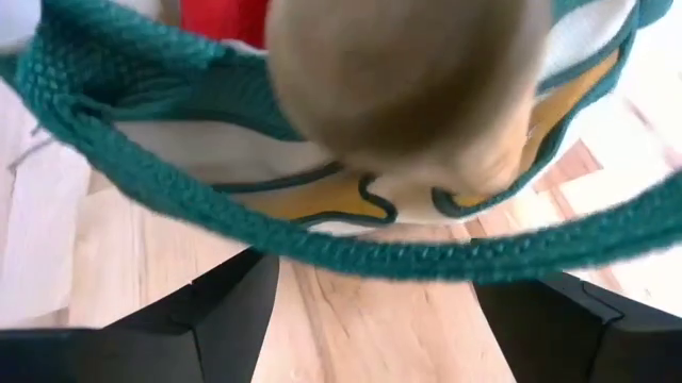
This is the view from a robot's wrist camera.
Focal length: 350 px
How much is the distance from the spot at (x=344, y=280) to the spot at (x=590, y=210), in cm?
Close to 13.9 cm.
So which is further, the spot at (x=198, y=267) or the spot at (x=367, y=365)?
The spot at (x=198, y=267) is the farther one.
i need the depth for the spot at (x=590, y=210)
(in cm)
Looks like 18.6 cm.
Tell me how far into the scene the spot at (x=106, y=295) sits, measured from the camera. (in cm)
I'd say 19.2 cm.
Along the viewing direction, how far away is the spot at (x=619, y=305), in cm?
Roughly 6.4 cm from the viewpoint.
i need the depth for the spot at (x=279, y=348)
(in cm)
Roughly 17.0 cm.
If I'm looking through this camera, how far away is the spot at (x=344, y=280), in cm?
18.3 cm or so.
